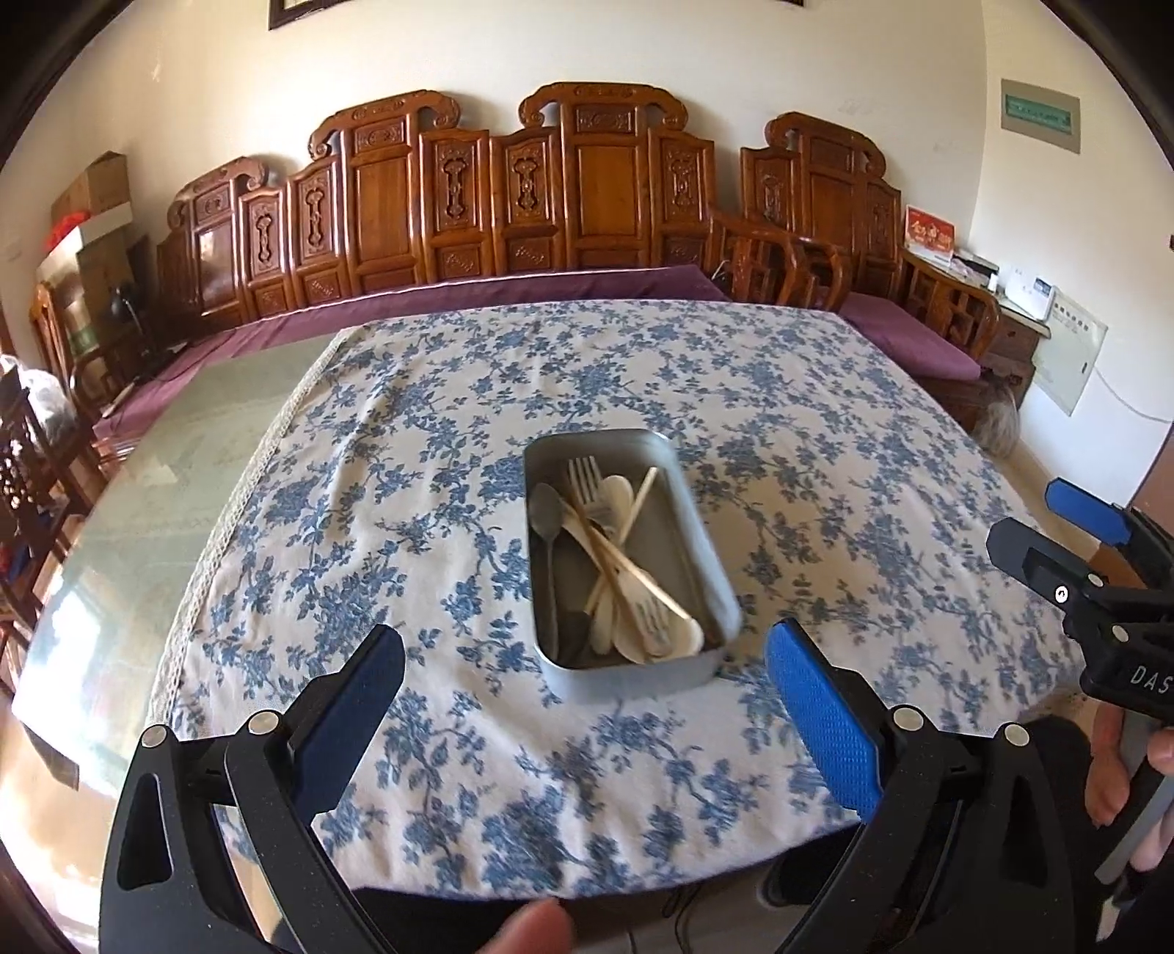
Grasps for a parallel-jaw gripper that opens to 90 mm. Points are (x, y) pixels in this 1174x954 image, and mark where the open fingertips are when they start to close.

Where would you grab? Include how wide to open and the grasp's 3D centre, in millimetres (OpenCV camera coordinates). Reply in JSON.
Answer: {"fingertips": [[569, 569], [635, 561]], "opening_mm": 51, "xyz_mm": [12, 49, 335]}

